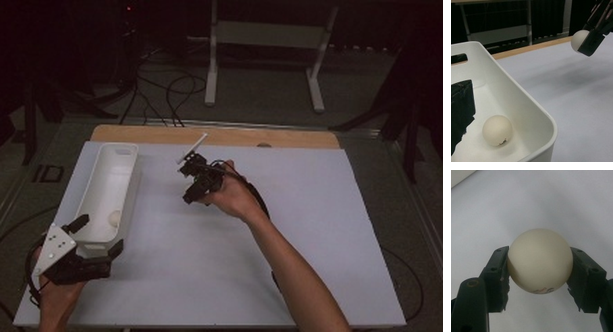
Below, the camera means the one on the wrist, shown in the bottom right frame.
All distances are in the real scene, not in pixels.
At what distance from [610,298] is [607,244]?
155 millimetres

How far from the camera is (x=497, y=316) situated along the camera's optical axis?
0.614 feet

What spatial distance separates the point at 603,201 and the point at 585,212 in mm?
31

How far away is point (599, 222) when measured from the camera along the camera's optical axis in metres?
0.20

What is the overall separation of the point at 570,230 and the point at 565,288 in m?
0.08

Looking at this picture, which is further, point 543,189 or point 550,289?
point 543,189

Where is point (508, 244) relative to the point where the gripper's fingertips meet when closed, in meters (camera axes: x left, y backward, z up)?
(0.035, -0.086, 0.015)

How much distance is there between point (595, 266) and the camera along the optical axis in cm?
7.8

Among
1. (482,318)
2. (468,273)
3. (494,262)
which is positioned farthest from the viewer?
(468,273)

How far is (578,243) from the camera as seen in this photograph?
7.92 inches

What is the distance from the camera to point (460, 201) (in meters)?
0.20

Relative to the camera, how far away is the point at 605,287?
2.84 inches

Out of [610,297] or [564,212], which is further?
[564,212]

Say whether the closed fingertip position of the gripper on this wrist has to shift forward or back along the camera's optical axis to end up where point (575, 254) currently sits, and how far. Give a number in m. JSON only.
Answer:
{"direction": "back", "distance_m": 0.019}

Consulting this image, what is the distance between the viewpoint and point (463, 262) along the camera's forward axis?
0.19 m

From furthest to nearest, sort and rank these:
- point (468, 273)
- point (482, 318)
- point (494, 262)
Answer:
point (468, 273)
point (494, 262)
point (482, 318)

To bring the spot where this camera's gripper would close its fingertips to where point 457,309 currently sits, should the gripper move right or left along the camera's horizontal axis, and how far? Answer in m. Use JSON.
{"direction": "left", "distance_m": 0.029}

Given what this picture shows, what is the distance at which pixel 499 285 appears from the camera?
0.07 meters

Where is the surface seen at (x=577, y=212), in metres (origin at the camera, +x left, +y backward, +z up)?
(-0.062, -0.206, 0.054)

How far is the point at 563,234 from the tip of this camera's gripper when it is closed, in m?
0.10

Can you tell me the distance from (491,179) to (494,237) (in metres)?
0.09

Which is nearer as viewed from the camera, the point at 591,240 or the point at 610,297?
the point at 610,297

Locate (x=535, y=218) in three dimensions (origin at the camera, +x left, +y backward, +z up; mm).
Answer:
(-5, -204, 45)

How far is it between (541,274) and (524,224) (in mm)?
133

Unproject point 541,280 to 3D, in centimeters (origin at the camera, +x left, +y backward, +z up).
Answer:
(-0.5, -8.1, -1.6)

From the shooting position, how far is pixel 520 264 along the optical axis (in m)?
0.08

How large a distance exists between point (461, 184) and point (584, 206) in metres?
0.18
